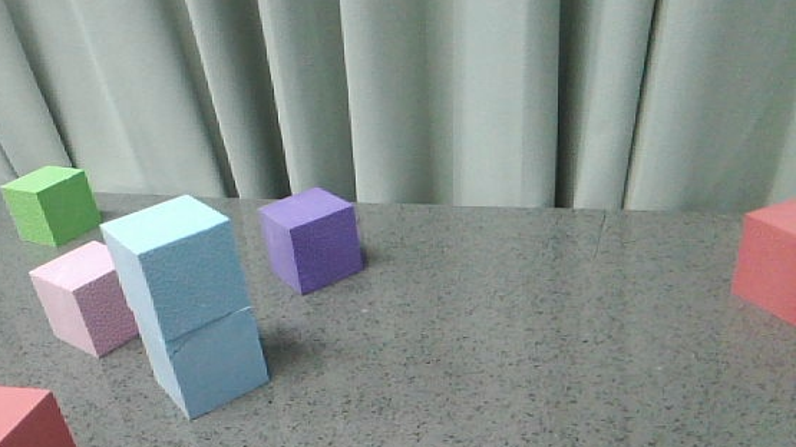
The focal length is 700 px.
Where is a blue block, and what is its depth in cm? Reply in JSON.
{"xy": [172, 248], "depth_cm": 40.1}
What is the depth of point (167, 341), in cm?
42.2
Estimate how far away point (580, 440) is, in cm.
39.1
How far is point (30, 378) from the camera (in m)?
0.523
